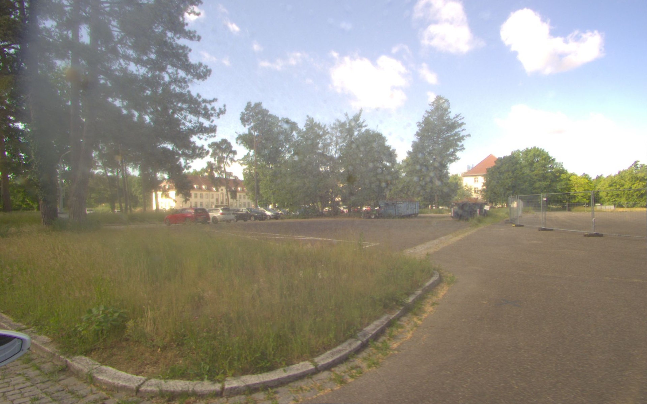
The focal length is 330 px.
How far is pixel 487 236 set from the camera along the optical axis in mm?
15387

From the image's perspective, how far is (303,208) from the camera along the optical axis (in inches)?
1394

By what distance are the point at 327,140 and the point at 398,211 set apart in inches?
384

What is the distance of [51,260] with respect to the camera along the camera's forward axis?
4.82 metres

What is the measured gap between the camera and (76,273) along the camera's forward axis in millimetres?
5066

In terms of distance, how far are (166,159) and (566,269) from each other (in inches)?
919

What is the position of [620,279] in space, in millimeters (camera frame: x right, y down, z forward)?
(5999, 1385, 6691)

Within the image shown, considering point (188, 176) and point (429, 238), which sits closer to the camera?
point (429, 238)

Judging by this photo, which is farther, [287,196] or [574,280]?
[287,196]

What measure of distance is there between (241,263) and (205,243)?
0.99 meters

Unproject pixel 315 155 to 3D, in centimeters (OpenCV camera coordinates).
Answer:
(-86, -542, 3531)

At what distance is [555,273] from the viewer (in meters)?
7.28

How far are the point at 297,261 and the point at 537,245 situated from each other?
10.3 metres

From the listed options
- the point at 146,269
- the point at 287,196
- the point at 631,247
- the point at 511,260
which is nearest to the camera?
the point at 146,269

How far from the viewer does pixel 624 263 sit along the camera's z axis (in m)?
8.39

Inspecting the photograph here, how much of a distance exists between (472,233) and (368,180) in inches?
633

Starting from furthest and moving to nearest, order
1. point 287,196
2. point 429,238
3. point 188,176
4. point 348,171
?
1. point 188,176
2. point 287,196
3. point 348,171
4. point 429,238

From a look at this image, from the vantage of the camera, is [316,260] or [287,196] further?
[287,196]

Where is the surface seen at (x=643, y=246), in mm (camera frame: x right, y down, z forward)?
(11111, 1299, 11502)

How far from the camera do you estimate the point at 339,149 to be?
106ft

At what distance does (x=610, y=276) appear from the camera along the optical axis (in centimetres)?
684

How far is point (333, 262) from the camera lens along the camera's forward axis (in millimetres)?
6099

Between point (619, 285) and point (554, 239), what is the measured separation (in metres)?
9.01
